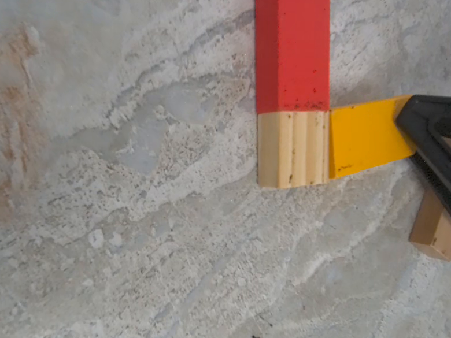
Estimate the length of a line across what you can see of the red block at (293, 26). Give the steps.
Physical size ≈ 3.2 cm
Endpoints: (255, 27), (329, 26)
Apparent size = √((329 - 255)² + (27 - 26)²) = 74 px
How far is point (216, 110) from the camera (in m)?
0.159
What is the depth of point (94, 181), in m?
0.137
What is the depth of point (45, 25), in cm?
12.5
